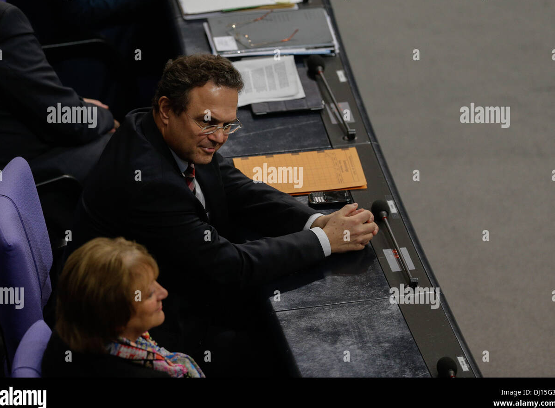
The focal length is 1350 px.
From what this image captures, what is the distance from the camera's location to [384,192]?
440cm

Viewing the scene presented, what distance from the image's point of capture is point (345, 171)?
4496mm

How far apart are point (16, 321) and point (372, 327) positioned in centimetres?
95

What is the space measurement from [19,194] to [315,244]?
84cm

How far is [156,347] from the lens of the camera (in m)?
3.27

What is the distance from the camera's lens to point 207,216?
3918 mm

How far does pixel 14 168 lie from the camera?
12.6 feet

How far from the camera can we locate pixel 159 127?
3.83 metres

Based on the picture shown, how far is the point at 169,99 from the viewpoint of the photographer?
3719mm

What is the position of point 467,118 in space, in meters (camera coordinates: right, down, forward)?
(1.02, -0.46, 7.24)

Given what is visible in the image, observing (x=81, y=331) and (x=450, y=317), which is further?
(x=450, y=317)

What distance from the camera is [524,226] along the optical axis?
6231 millimetres

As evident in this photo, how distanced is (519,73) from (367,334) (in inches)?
185

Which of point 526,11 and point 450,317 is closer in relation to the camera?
point 450,317

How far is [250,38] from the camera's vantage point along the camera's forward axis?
18.2 ft

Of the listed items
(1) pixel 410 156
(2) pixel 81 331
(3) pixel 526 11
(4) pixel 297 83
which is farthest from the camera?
(3) pixel 526 11

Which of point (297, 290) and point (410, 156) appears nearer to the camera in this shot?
point (297, 290)

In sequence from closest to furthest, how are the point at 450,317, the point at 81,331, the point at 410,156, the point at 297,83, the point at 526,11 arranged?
the point at 81,331 → the point at 450,317 → the point at 297,83 → the point at 410,156 → the point at 526,11

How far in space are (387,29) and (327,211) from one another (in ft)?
14.8

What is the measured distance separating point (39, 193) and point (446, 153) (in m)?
2.77

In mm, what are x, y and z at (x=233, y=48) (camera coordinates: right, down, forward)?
(-178, -630, 5446)

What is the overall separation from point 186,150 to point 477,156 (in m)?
3.37
